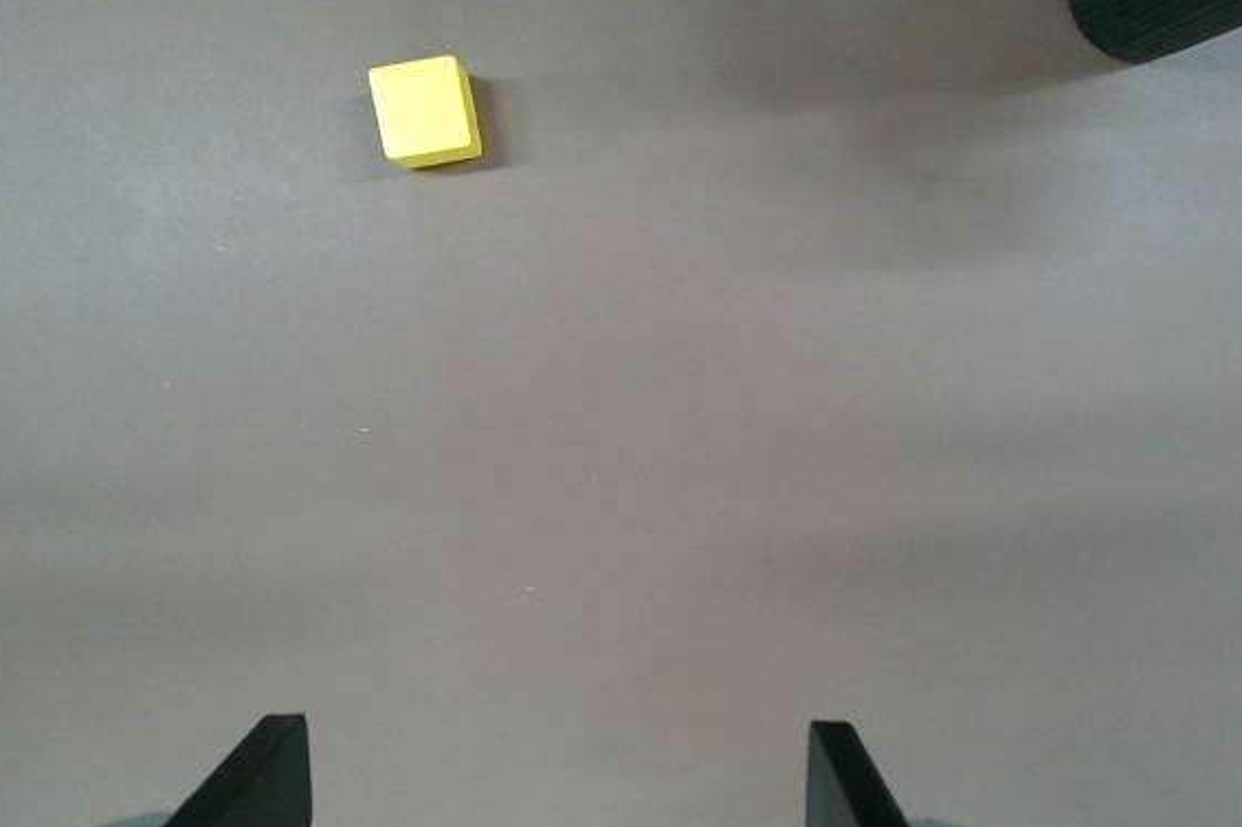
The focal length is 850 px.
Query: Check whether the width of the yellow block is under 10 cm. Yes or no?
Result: yes
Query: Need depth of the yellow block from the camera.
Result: 47.0 cm
